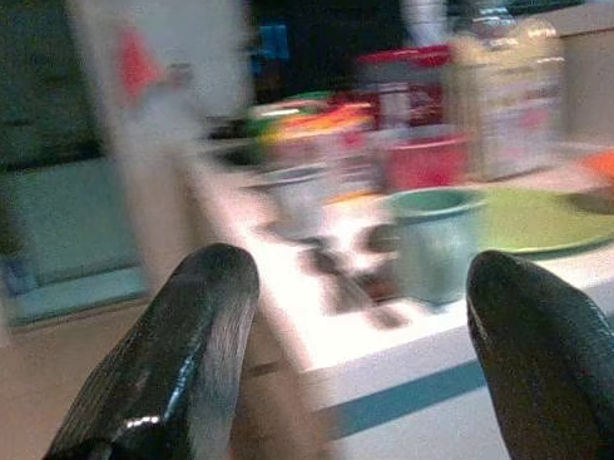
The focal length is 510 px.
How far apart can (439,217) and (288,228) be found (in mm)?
265

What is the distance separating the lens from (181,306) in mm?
75

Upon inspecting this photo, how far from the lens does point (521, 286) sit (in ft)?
0.264

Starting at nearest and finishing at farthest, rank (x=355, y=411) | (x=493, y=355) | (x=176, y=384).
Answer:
(x=176, y=384) < (x=493, y=355) < (x=355, y=411)

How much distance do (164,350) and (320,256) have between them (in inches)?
18.07

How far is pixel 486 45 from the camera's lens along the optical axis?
0.770 meters

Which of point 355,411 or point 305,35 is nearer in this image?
point 355,411

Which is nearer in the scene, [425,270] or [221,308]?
[221,308]

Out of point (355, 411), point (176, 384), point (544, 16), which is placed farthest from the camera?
point (544, 16)

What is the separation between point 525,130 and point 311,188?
377 millimetres

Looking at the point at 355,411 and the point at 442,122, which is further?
the point at 442,122

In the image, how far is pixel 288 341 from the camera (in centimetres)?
40.9

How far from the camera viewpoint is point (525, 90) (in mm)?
744

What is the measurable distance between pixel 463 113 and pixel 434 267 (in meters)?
0.457

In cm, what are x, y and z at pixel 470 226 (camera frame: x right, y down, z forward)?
(13.0, -0.3, 40.0)

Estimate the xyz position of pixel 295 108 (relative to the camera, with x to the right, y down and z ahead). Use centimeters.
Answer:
(-2.0, -20.4, 84.7)

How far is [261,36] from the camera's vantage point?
2.946 ft

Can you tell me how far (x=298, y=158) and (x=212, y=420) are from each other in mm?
702

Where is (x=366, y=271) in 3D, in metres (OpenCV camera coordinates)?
(0.058, 0.040, 0.496)

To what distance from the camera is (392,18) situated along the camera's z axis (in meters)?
0.893

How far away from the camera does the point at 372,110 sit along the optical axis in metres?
0.808

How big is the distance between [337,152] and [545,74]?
333 millimetres

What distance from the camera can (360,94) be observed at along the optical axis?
0.846 m
